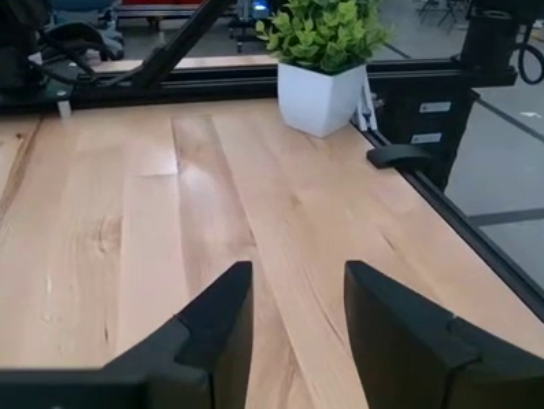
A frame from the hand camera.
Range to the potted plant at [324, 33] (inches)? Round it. approx. 15 in
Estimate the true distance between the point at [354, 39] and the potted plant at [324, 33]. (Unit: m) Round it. approx. 0.03 m
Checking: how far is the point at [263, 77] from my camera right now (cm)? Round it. approx. 55 cm
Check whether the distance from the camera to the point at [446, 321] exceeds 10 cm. nope
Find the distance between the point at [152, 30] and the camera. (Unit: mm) approx. 3619 mm
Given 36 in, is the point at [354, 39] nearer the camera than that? yep
